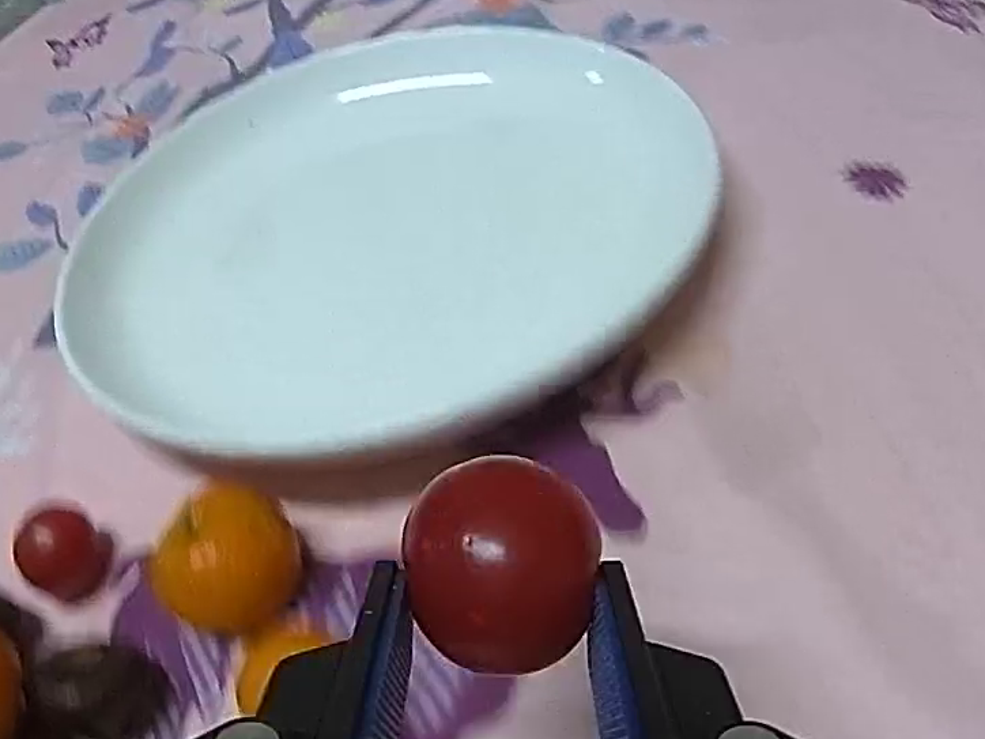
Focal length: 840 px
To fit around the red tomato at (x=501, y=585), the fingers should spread 2.9 cm.
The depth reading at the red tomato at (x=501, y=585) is 11.3 cm.
